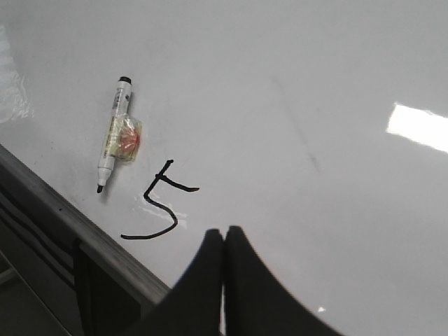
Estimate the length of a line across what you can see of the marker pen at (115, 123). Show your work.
Actual span ≈ 12.7 cm
Opposite edges: (99, 192), (127, 78)
Span in pixels = √((127 - 99)² + (192 - 78)²) = 117 px
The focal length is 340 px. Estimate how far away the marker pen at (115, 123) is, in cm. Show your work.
Distance = focal length · actual span / span in pixels = 340 · 12.7 / 117 = 36.9 cm
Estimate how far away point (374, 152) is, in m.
0.274
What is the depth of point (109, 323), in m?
0.579
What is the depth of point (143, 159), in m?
0.361
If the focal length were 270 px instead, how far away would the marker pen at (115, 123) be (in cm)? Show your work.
Distance = focal length · actual span / span in pixels = 270 · 12.7 / 117 = 29.3 cm
